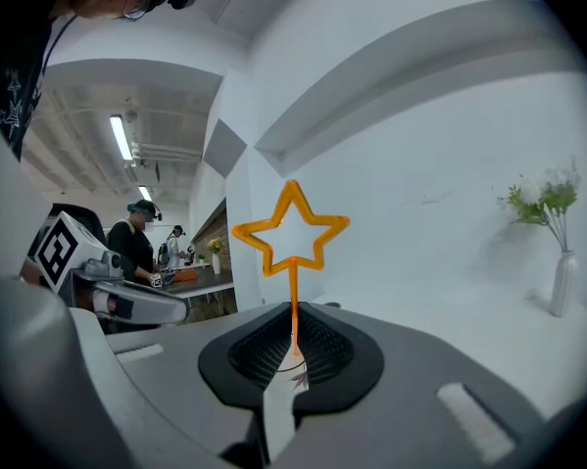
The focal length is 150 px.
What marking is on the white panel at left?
It has a black-and-white square marker pattern, set at an angle like a diamond.
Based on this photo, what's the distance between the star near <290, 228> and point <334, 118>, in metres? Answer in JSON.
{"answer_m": 0.518}
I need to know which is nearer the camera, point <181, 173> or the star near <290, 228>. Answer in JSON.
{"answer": "star near <290, 228>"}
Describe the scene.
A gripper with black, textured fingers holds an orange star outline on a stick in a bright, white-walled room. A white vase with white flowers and greenery stands on the right. In the background on the left, people wearing caps are near a table under ceiling lights.
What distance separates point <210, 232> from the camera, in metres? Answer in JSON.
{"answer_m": 2.251}
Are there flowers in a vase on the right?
Yes, in a white vase.
